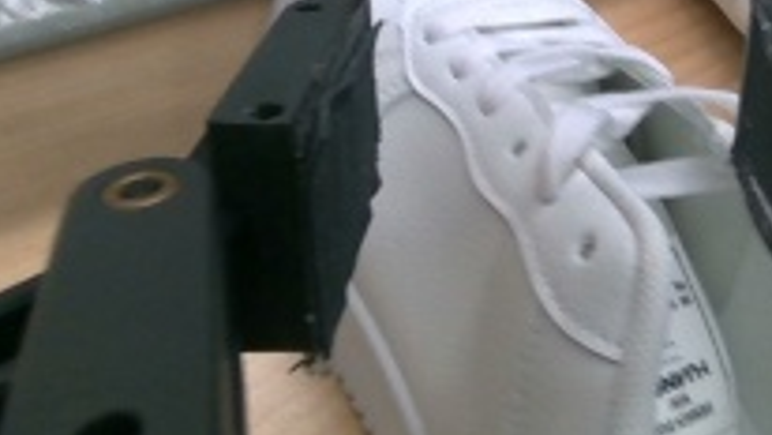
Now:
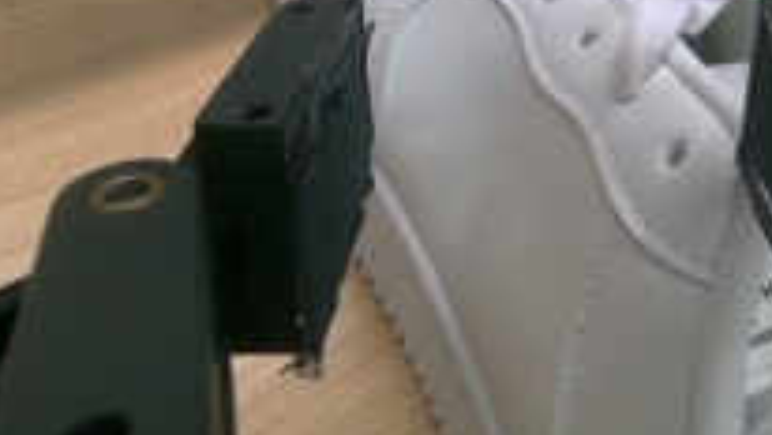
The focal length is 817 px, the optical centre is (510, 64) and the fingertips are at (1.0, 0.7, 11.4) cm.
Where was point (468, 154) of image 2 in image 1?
[419, 254]
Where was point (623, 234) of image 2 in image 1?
[546, 320]
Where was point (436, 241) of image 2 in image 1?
[394, 334]
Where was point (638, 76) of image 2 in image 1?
[556, 181]
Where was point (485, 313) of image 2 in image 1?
[439, 398]
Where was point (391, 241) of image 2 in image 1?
[357, 340]
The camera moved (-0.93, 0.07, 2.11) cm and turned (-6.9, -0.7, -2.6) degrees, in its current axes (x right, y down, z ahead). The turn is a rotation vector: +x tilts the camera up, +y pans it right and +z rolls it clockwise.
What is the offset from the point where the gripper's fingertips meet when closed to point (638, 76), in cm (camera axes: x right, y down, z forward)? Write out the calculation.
Match in image 1: (556, 181)
Lens distortion: small
Corrected for the turn = (556, 181) rotated by (6.9, 0.7, 2.6) degrees = (562, 84)
Disparity in x = 562 − 638 = -76 px
Pixels from centre = 562 − 510 = 52 px
Depth = (focal length × move right − pixels from centre × move ahead) / disparity = (817 × (-0.93) − 52 × 2.11) / (-76) = (-759.81 − 109.72) / (-76) = -869.53 / (-76) = 11.4 cm
Right of the camera = (x − centre x) × depth / focal length = (638 − 510) × 11.4 / 817 = 1.8 cm
Down from the camera = (y − centre y) × depth / focal length = (76 − 64) × 11.4 / 817 = 0.2 cm
Offset = (right, down, depth) − fingertips = (1.8, 0.2, 11.4) − (1.0, 0.7, 11.4) = (0.8, -0.5, 0.0) cm
Between the fingers? yes
